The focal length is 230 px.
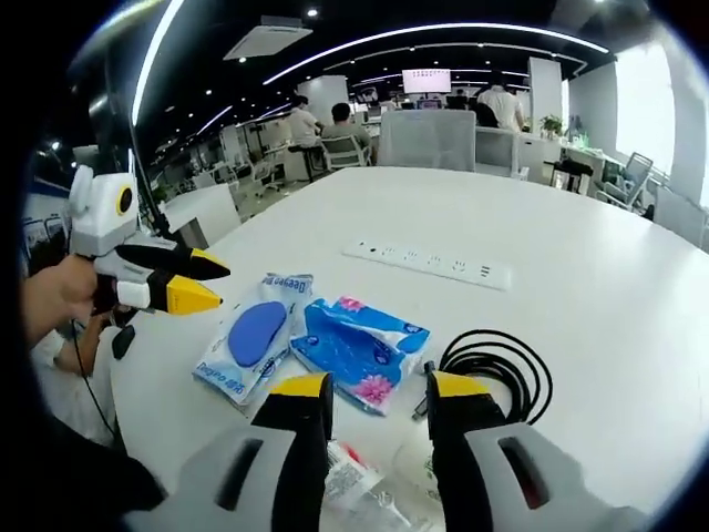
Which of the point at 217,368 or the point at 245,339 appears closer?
the point at 217,368

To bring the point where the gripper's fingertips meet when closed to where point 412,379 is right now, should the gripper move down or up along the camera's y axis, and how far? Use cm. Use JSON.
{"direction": "down", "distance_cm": 6.1}

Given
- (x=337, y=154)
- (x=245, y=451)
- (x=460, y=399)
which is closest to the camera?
(x=245, y=451)

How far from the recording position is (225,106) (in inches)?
148.50

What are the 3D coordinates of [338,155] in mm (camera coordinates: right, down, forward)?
(-458, -1424, 2631)

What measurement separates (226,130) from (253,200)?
8.064ft

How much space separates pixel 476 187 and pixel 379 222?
360 millimetres

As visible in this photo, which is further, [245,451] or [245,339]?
[245,339]

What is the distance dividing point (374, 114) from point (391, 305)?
151.77 inches

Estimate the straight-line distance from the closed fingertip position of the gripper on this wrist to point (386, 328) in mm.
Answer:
112

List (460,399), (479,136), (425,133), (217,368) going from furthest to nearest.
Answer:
1. (479,136)
2. (425,133)
3. (217,368)
4. (460,399)

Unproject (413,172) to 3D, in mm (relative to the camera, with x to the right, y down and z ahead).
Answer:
(147, -380, 842)

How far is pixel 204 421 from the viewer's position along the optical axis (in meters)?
0.193

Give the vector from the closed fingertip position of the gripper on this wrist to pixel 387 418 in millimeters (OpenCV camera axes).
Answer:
(0, 91, 73)

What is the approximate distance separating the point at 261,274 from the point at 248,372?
0.230 metres

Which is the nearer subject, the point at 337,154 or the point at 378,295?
the point at 378,295

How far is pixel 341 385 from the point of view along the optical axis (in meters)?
0.224

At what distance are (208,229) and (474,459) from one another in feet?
7.443

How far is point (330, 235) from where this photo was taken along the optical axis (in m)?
0.511

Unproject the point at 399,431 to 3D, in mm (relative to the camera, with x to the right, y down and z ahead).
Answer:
(23, 155, 188)

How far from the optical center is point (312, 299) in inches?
13.65

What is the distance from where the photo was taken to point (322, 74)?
158.36 inches

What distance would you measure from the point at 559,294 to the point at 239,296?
1.806ft

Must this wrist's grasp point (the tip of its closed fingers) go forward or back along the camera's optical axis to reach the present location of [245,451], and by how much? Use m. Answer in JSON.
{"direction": "back", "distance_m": 0.084}

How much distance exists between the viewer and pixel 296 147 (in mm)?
3331

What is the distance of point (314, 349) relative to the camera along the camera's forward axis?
251mm

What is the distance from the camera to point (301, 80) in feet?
13.169
